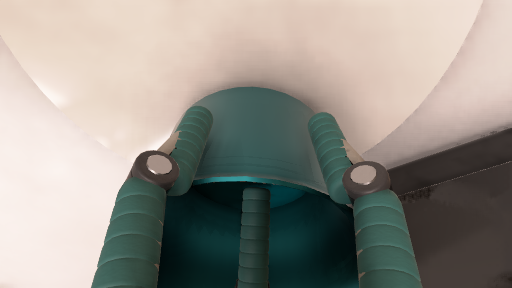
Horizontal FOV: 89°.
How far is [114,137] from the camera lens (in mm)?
201

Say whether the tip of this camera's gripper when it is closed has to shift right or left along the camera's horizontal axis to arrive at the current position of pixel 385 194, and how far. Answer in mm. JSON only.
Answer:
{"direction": "right", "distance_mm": 36}

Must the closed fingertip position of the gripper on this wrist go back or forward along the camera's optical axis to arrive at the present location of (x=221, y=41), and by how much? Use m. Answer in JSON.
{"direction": "forward", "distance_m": 0.028}

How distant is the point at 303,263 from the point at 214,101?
0.416 feet

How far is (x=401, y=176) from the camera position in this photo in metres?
0.21

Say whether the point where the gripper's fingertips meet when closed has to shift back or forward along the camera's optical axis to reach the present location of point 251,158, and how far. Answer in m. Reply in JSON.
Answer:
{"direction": "back", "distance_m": 0.019}

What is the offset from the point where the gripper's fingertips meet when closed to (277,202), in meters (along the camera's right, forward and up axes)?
(0.018, 0.103, -0.044)

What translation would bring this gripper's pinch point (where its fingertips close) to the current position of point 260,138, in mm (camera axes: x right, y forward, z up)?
(1, -7, 11)

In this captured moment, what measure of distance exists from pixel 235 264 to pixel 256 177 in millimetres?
130

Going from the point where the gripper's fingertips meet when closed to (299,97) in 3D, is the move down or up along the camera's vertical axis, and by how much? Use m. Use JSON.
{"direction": "up", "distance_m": 0.040}

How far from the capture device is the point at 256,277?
0.377ft

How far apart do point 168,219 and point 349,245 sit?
119mm

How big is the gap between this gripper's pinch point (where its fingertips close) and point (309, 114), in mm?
55

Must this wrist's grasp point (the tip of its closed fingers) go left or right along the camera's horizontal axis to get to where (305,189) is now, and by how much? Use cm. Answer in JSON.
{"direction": "right", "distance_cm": 1.7}

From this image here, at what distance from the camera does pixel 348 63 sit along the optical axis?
0.537 feet

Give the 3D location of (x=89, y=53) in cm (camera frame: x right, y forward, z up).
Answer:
(-10.5, 16.4, 5.7)

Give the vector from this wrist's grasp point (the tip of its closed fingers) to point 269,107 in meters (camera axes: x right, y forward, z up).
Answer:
(0.006, 0.018, 0.029)

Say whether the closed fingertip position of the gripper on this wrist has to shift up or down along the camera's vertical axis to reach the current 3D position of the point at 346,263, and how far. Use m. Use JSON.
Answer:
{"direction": "down", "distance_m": 0.060}

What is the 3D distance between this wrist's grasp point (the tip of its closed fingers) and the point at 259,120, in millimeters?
22

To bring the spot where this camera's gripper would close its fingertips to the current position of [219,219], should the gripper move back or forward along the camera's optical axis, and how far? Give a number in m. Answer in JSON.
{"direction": "forward", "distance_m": 0.093}
